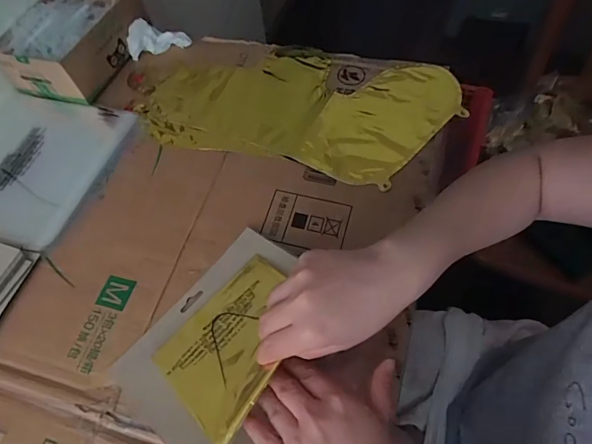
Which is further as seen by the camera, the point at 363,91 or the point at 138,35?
the point at 138,35

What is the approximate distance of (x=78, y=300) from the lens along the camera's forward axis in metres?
0.45

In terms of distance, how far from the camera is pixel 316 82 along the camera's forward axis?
58.3 centimetres

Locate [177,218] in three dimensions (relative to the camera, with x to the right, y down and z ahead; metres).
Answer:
(-0.135, -0.004, 0.486)

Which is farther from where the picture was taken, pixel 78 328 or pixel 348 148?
pixel 348 148

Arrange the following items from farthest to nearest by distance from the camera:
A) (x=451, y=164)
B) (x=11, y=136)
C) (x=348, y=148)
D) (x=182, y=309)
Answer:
(x=451, y=164) → (x=11, y=136) → (x=348, y=148) → (x=182, y=309)

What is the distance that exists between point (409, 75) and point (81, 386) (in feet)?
1.75

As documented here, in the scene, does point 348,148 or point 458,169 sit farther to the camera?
point 458,169

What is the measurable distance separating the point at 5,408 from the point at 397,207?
442 millimetres

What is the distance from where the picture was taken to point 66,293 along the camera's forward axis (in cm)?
45.3

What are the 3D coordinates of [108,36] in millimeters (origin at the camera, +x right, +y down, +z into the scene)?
(-261, -259, 595)

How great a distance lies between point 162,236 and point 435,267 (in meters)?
0.30

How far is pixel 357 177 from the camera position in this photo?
50.3cm

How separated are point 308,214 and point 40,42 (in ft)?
1.44

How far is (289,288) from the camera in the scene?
1.025ft

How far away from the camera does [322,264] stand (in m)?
0.31

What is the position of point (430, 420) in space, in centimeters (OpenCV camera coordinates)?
(16.4, 24.2, 51.9)

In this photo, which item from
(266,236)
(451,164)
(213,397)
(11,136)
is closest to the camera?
(213,397)

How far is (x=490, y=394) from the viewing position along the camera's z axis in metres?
0.45

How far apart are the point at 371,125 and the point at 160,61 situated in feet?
1.07

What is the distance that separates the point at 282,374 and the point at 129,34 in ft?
1.79

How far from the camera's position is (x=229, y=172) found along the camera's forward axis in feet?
1.67

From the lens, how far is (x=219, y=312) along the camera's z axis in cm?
40.2
